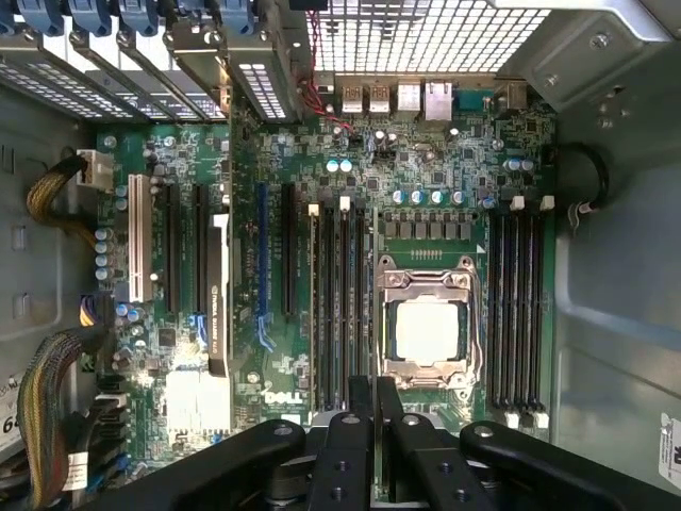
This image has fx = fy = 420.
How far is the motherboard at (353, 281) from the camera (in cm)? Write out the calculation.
Actual size ≈ 31.8 cm
Opposite edges: (100, 288), (551, 276)
Apparent size = √((551 − 100)² + (288 − 276)²) = 451 px
Distance = focal length × actual size / apparent size = 420 × 31.8 / 451 = 29.6 cm
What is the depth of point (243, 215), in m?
0.242
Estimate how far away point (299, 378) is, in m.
0.297
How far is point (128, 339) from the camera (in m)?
0.295
